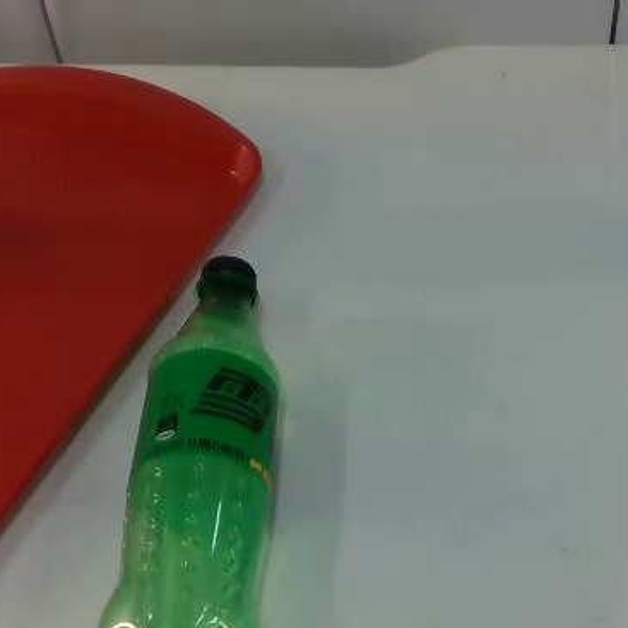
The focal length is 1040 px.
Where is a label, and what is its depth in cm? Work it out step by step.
Location: (211, 402)
Edge pixels: (147, 404), (274, 422)
Apparent span = √((274 − 147)² + (422 − 404)²) = 128 px
Physical span ≈ 5.6 cm
Depth = focal length × physical span / apparent span = 1040 × 5.6 / 128 = 45.5 cm
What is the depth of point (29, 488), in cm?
49.4
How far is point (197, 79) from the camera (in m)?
0.719
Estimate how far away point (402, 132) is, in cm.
67.0
